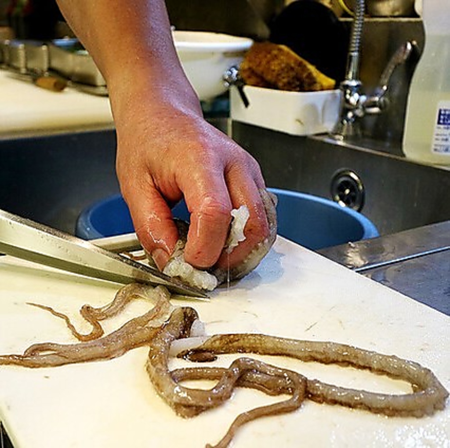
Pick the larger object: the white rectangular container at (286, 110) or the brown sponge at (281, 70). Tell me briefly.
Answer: The white rectangular container, in real size.
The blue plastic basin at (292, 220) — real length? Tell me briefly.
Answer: Estimated 0.38 metres.
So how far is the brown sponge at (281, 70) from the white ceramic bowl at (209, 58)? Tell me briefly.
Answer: About 0.12 metres apart.
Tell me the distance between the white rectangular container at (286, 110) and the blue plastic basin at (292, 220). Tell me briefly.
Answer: 0.20 metres
